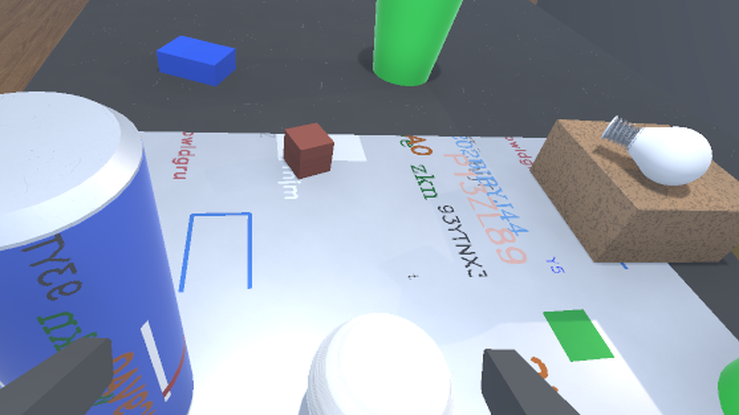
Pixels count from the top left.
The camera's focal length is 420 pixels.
Input: How much should the claw move across and up or down to aim at the can?
(1) right: 1.8 in; down: 1.1 in (2) left: 1.8 in; down: 1.1 in (3) right: 1.8 in; up: 1.1 in (4) left: 1.8 in; up: 1.1 in
Output: (4)
Input: How much should the claw move across and up or down to aim at the ball?
(1) right: 0.9 in; down: 1.4 in (2) right: 0.9 in; up: 1.4 in (3) left: 0.9 in; down: 1.4 in (4) left: 0.9 in; up: 1.4 in
Output: (1)
Input: How much should the claw move across and up or down to aim at the block seen at x=197, y=60?
(1) left: 4.8 in; down: 3.8 in (2) left: 4.8 in; up: 3.8 in (3) right: 4.8 in; up: 3.8 in (4) right: 4.8 in; down: 3.8 in
Output: (2)
